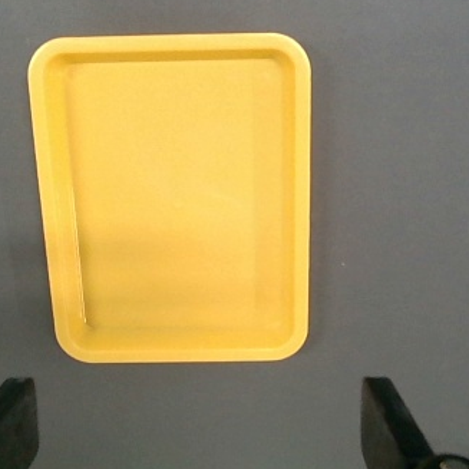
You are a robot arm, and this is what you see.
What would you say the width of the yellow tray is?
about 10.4 in

